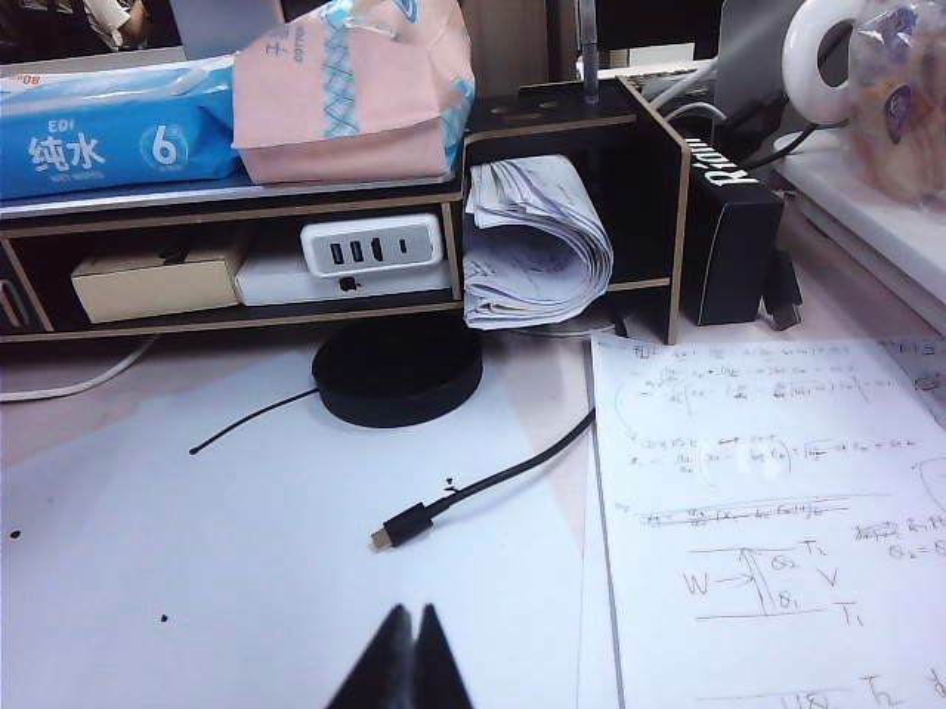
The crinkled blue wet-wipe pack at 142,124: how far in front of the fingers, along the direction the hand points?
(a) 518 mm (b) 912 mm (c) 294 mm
c
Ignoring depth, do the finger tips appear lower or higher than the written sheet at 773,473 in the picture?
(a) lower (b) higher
a
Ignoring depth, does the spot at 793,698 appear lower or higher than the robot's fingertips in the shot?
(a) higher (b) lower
b
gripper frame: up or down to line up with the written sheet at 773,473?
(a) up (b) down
b
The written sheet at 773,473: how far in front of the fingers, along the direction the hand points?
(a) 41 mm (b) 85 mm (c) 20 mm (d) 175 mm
d
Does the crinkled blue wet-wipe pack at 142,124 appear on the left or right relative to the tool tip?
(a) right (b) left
b
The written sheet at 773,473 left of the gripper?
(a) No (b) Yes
a
